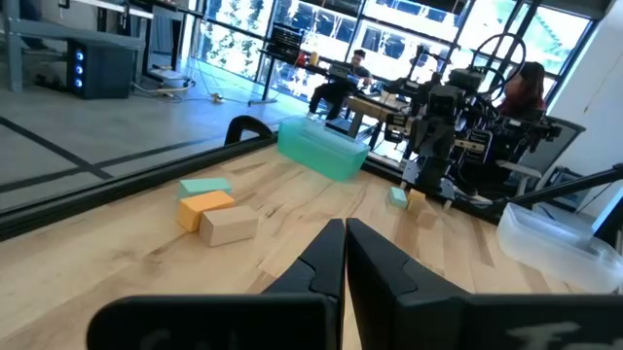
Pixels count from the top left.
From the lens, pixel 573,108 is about 149.9 inches away.
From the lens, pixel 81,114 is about 103.6 inches away.
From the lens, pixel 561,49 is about 152.8 inches away.
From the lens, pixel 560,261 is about 21.0 inches away.
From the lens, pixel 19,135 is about 80.5 inches away.
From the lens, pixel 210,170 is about 20.4 inches away.
